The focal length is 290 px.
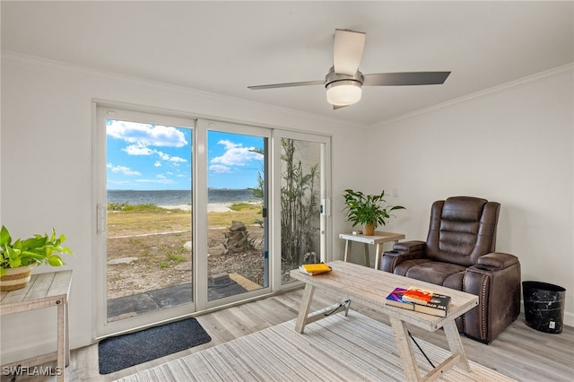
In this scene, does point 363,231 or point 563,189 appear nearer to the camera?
point 563,189

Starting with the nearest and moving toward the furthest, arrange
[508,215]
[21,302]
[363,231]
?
[21,302], [508,215], [363,231]

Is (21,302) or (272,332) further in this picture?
(272,332)

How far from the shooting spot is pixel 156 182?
291 cm

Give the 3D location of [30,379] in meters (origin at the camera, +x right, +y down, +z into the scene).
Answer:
(-1.81, 1.33, 2.02)

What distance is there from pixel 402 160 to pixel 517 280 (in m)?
2.03

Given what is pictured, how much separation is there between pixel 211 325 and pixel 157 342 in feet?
1.60

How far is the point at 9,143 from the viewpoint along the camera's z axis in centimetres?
218

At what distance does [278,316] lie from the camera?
2994mm

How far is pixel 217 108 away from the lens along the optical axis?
3.17 m

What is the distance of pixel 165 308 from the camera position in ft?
9.61

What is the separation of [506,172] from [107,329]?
14.2 feet

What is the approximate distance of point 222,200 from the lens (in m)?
3.30

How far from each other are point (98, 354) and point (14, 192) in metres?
1.44

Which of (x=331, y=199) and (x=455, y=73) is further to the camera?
(x=331, y=199)

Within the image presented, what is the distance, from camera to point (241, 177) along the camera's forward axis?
346cm

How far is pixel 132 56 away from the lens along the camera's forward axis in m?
2.28

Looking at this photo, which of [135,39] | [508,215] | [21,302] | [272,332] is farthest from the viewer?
[508,215]

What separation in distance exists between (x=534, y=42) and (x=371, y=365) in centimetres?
271

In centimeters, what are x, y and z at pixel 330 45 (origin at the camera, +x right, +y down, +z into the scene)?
(32, -108, 212)

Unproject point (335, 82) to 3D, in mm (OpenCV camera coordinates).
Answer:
(336, -749, 1969)

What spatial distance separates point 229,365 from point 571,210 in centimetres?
334

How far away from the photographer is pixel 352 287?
219cm
